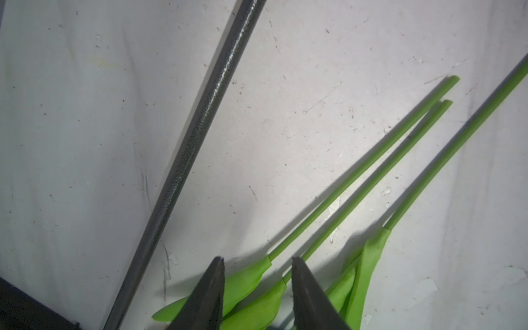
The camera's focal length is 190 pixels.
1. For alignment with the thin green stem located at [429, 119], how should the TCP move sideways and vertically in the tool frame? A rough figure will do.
Pointing the fingers straight at the thin green stem located at [429, 119] calls for a shift of 0.12 m to the right and 0.06 m up.
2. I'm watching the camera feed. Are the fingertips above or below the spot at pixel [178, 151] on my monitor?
The fingertips appear below the spot at pixel [178, 151] in the image.
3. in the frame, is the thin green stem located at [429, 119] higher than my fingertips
Yes.
